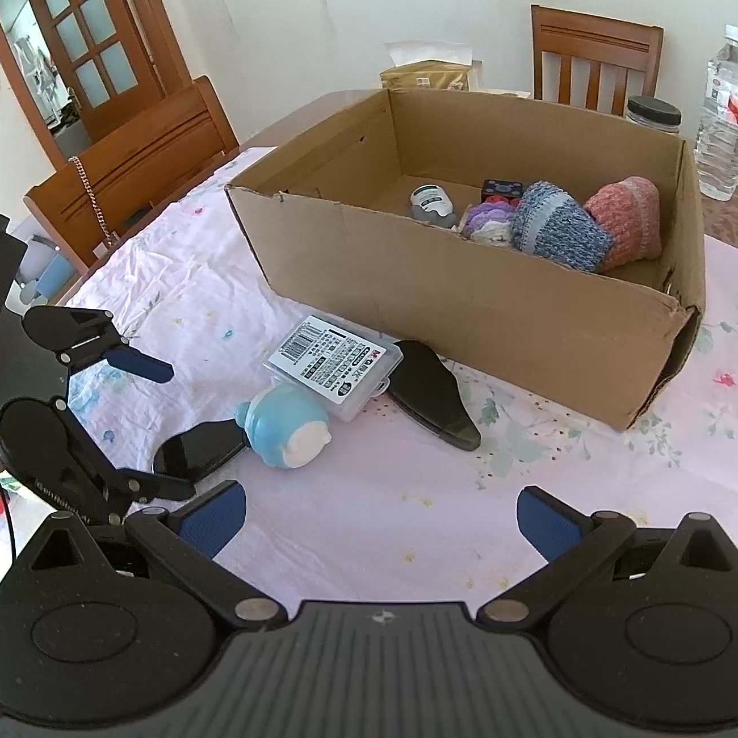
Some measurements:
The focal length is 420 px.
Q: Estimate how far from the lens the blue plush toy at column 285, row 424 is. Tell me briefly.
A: 0.216m or so.
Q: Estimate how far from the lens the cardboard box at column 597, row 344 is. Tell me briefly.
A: 0.179m or so.
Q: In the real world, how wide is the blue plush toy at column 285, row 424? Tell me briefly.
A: 0.043m, roughly.
